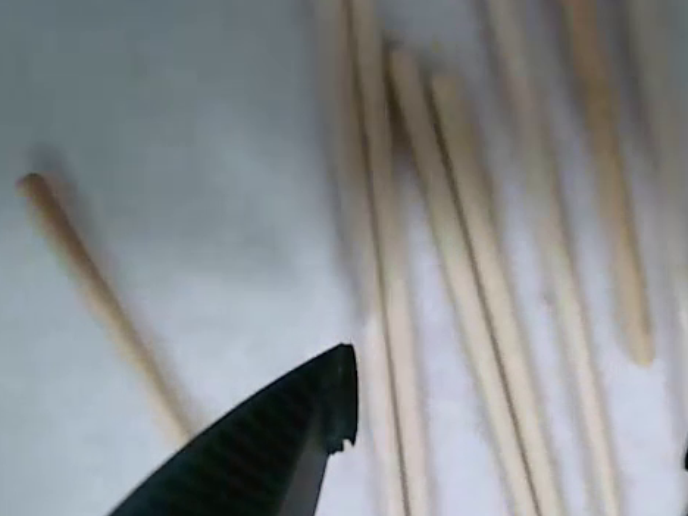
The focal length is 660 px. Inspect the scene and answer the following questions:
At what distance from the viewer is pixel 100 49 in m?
0.124

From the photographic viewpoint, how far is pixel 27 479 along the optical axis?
15.3cm

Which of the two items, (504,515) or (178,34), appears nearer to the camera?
(178,34)

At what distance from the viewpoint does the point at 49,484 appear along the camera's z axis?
15.4 cm

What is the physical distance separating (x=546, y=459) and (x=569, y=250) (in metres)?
0.053

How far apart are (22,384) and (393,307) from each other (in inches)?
3.15

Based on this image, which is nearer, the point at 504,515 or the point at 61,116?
the point at 61,116

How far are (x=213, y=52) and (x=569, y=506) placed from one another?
0.133 meters

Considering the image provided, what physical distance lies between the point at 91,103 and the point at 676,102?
0.366 ft

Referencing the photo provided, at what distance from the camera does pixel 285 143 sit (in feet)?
0.429

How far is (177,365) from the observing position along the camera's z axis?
14.6cm

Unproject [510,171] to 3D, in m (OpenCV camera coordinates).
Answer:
(0.034, -0.018, 0.132)

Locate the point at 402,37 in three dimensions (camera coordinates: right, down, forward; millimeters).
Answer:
(11, -39, 121)

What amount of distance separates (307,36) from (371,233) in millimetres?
39

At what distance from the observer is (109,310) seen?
5.56 inches

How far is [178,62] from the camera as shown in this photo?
4.94 inches

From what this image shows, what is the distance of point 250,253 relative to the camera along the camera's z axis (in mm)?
138

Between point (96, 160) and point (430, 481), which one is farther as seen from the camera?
point (430, 481)

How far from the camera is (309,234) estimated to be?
137 mm

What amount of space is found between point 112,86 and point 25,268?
4.1 centimetres

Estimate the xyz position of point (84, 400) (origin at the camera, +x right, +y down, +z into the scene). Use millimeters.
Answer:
(-56, 31, 148)
